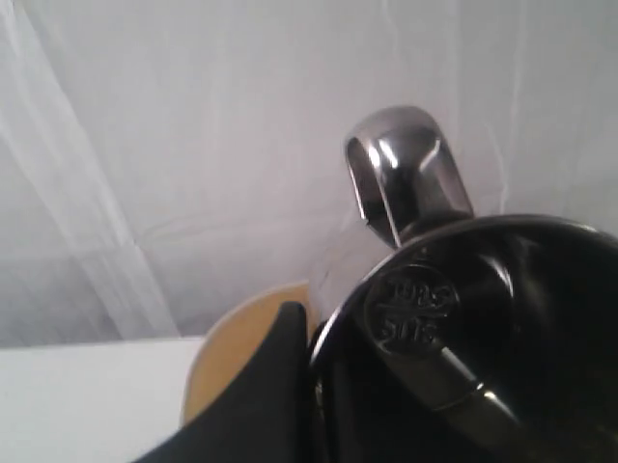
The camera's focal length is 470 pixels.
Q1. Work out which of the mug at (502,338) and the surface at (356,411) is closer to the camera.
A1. The surface at (356,411) is nearer.

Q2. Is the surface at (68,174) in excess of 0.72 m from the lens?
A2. no

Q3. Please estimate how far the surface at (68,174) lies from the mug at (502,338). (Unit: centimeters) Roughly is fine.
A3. Straight line: 35 cm.

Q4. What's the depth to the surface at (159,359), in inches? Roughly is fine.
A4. It's about 15 in away.

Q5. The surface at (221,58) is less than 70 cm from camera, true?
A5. yes

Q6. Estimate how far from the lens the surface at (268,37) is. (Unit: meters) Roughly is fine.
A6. Roughly 0.31 m.

